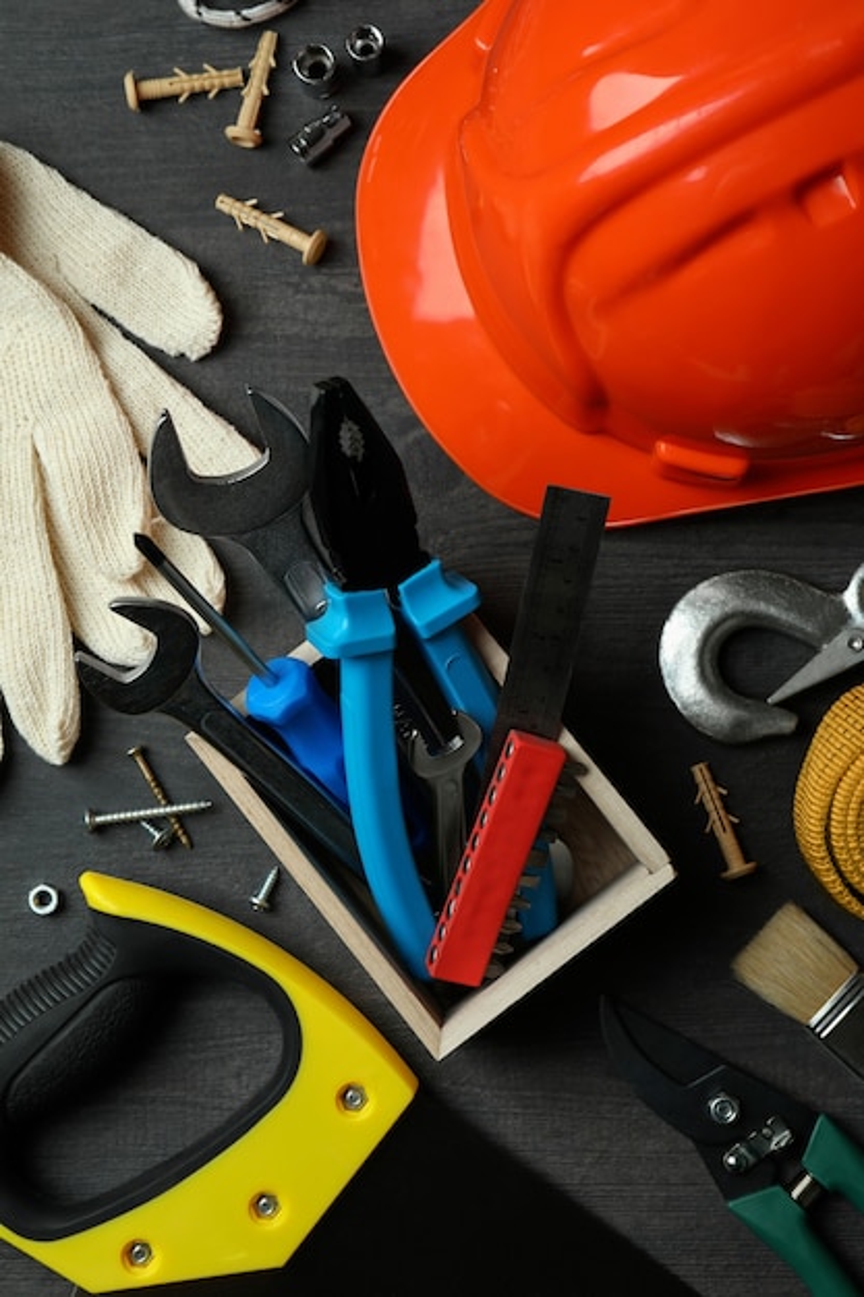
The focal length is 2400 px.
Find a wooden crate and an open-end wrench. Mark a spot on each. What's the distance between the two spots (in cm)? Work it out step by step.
Wooden crate: pixel (583, 920), depth ≈ 76.7 cm
Open-end wrench: pixel (214, 719), depth ≈ 74.7 cm
Offset in the image plane ≈ 13.3 cm
Depth offset = 76.7 - 74.7 = 2.0 cm
Distance = √(offset in the image plane² + depth offset²) = √(13.3² + 2.0²) = 13.4 cm
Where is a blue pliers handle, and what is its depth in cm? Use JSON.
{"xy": [373, 761], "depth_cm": 75.1}
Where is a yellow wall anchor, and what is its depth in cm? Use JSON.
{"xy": [181, 85], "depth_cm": 83.8}
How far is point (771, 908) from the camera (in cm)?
83.3
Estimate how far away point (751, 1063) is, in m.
0.831
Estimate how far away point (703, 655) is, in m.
0.824
